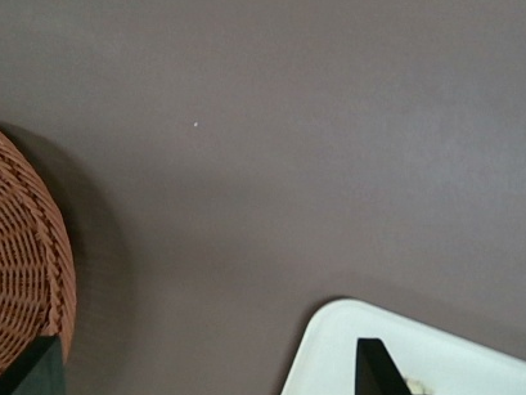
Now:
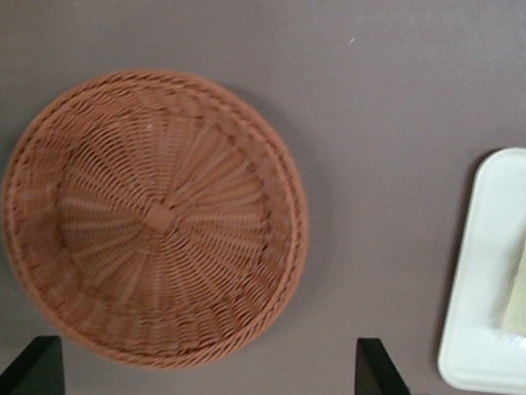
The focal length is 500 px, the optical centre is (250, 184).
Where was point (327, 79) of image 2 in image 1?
[158, 161]
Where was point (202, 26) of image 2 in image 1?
[30, 65]
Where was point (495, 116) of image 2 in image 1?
[348, 256]
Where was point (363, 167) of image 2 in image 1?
[179, 277]
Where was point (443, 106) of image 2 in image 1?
[287, 227]
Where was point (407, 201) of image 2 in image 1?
[223, 331]
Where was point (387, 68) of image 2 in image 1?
[230, 167]
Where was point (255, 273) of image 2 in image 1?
hidden
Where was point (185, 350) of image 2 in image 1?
out of view
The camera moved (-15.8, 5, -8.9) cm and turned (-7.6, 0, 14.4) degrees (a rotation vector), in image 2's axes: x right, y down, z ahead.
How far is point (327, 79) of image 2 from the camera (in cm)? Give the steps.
Match in image 1: (158, 161)
Lens distortion: small
Corrected for the turn = (158, 161) rotated by (7.6, 0, -14.4) degrees = (146, 119)
Disparity in x = 146 - 327 = -181 px
Pixels from centre = 146 - 250 = -104 px
Depth = (focal length · move right - pixels from centre · move ahead) / disparity = (500 · (-15.8) - (-104) · (-8.9)) / (-181) = (-7900 - 925.6) / (-181) = -8825.6 / (-181) = 48.8 cm
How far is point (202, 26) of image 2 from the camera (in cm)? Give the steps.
Match in image 1: (30, 65)
Lens distortion: small
Corrected for the turn = (30, 65) rotated by (7.6, 0, -14.4) degrees = (-9, 55)
Disparity in x = -9 - 202 = -211 px
Pixels from centre = -9 - 250 = -259 px
Depth = (focal length · move right - pixels from centre · move ahead) / disparity = (500 · (-15.8) - (-259) · (-8.9)) / (-211) = (-7900 - 2305.1) / (-211) = -10205.1 / (-211) = 48.4 cm
